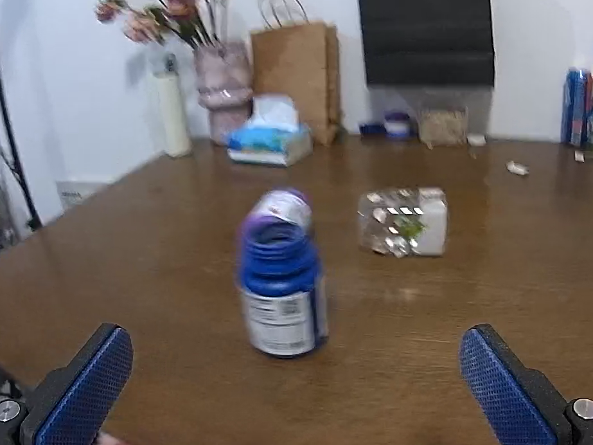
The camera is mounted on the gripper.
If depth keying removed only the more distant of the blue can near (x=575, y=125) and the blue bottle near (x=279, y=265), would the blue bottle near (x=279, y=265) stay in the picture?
yes
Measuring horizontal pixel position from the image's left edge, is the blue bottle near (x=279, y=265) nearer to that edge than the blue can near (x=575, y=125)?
yes
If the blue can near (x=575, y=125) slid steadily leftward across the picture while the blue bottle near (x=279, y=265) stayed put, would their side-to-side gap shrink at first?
yes
